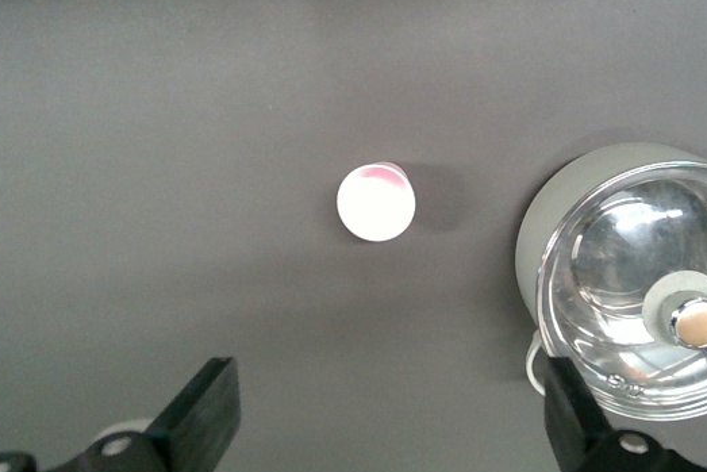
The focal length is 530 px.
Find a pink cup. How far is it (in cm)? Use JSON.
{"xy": [376, 203], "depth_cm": 51.1}
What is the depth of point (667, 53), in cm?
55.7
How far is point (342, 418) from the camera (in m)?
0.644
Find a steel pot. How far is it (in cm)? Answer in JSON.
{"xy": [546, 231], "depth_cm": 49.4}
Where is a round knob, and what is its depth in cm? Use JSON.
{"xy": [691, 319], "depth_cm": 41.3}
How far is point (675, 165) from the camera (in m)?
0.454
